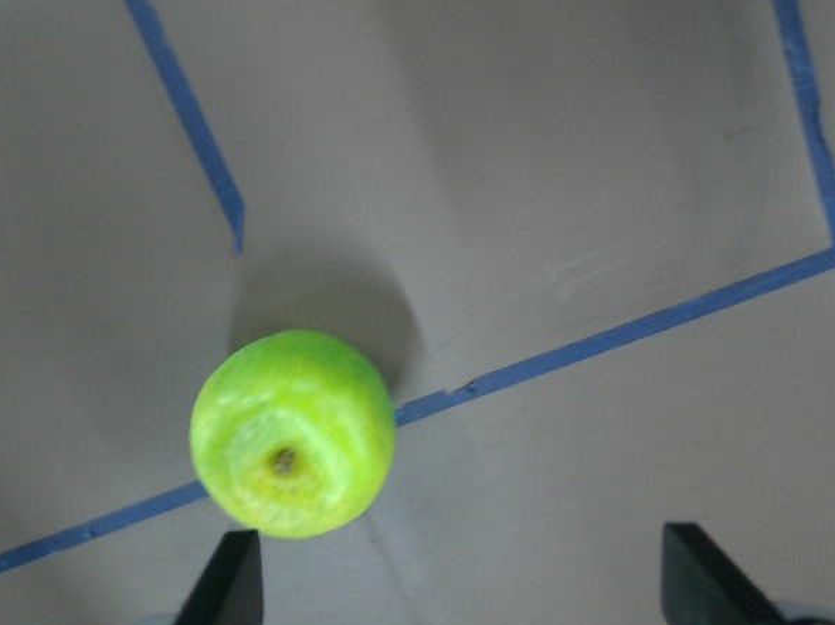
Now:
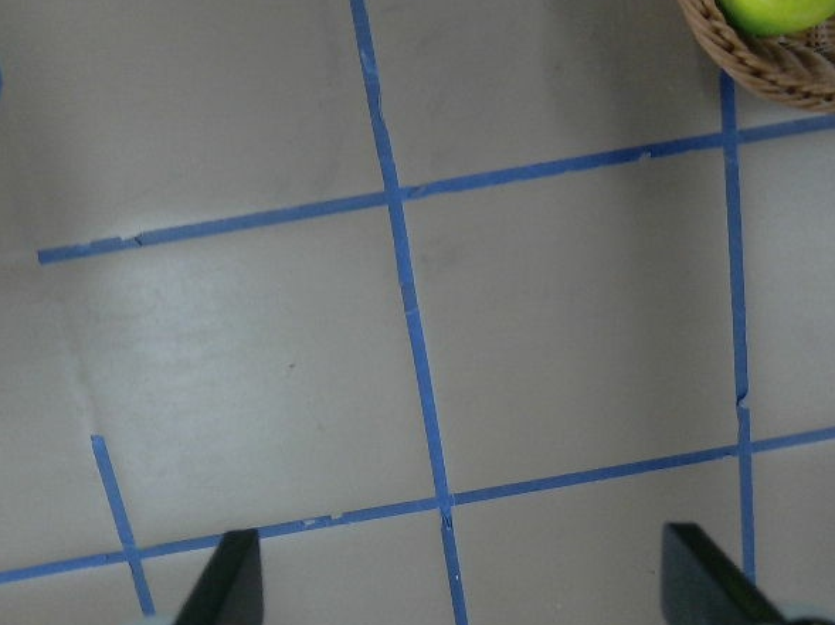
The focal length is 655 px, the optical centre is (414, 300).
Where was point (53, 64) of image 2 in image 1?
[314, 163]
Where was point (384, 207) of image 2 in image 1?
[834, 272]
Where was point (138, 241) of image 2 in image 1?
[470, 391]
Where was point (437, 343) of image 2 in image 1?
out of view
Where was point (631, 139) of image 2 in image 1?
out of view
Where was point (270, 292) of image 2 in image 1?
[664, 427]
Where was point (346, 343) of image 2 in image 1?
[780, 476]
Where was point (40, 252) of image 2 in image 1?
hidden
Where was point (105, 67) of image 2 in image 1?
[393, 151]
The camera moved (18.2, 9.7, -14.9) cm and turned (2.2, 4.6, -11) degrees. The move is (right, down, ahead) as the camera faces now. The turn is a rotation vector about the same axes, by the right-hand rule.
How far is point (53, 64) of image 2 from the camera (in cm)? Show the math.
Same point in image 1: (314, 163)
Lens distortion: small
With the camera's turn undone = (314, 163) rotated by (-2.2, -4.6, 11) degrees = (287, 166)
Shift in x = 287 - 53 = 234 px
Pixels from centre = 287 - 414 = -127 px
Depth = (focal length * move right - pixels from centre * move ahead) / shift = (655 * 18.2 - (-127) * (-14.9)) / 234 = (11921 - 1892.3) / 234 = 10028.7 / 234 = 42.9 cm
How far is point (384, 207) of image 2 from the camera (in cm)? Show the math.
Same point in image 1: (834, 272)
Lens distortion: small
With the camera's turn undone = (834, 272) rotated by (-2.2, -4.6, 11) degrees = (759, 370)
Shift in x = 759 - 384 = 375 px
Pixels from centre = 759 - 414 = 345 px
Depth = (focal length * move right - pixels from centre * move ahead) / shift = (655 * 18.2 - 345 * (-14.9)) / 375 = (11921 - (-5140.5)) / 375 = 17061.5 / 375 = 45.5 cm
